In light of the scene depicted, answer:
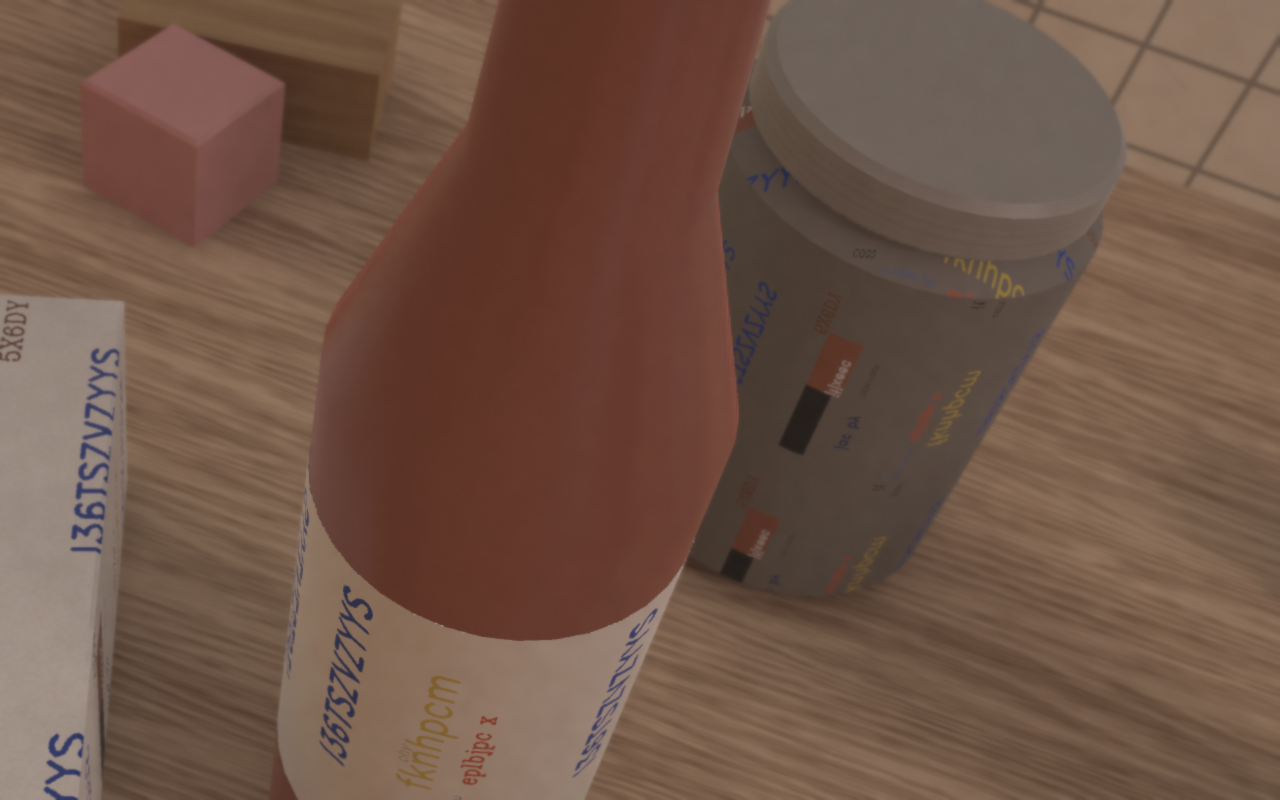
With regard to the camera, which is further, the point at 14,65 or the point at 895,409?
the point at 14,65

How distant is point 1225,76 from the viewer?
0.699 meters

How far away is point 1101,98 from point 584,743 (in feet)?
0.575

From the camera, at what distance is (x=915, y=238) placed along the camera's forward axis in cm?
29.5

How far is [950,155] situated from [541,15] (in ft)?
0.493

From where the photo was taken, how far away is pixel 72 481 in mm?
282

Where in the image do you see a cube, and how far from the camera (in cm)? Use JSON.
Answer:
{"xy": [181, 133], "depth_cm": 38.7}

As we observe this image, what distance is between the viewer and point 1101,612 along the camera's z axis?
400mm

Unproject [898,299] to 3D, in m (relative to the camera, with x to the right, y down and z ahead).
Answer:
(0.051, -0.020, 0.301)

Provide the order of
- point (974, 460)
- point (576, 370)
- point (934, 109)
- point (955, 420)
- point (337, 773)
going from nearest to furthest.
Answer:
1. point (576, 370)
2. point (337, 773)
3. point (934, 109)
4. point (955, 420)
5. point (974, 460)

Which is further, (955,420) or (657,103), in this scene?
(955,420)

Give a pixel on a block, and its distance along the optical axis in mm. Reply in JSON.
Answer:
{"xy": [298, 50], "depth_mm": 430}

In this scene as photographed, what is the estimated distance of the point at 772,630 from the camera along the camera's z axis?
0.372 meters

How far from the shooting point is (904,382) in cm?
31.8

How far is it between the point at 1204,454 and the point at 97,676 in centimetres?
31.7

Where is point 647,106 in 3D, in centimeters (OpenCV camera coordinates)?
(0.1, -3.2, 16.7)

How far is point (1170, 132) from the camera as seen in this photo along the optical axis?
0.725 m

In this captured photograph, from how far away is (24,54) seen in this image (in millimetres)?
449

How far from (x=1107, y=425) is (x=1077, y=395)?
0.50 inches
